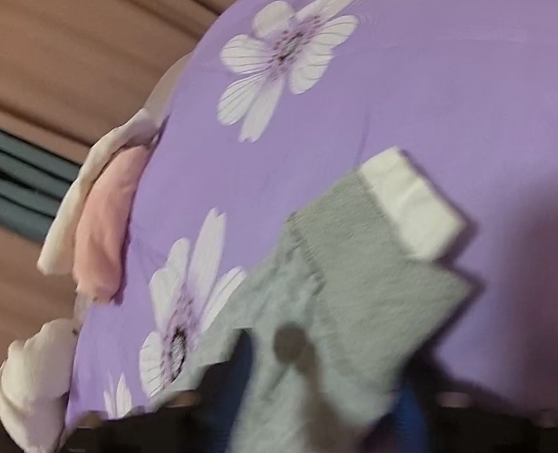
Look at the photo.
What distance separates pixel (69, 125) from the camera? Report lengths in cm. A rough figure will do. 100 centimeters.
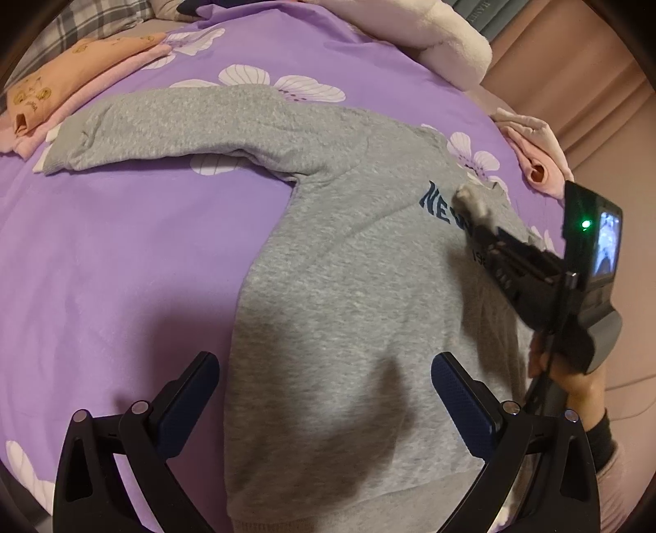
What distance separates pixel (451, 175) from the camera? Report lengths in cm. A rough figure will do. 30 centimeters.
